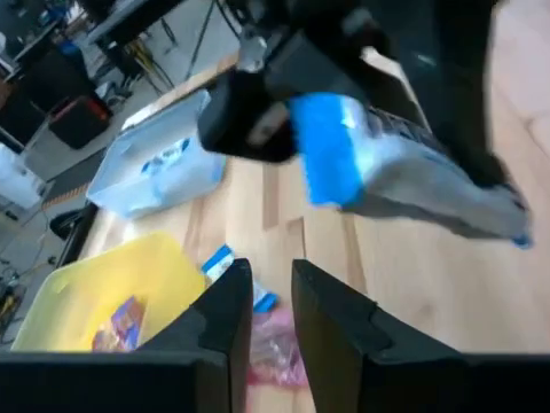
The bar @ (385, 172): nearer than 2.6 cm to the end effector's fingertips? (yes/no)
No.

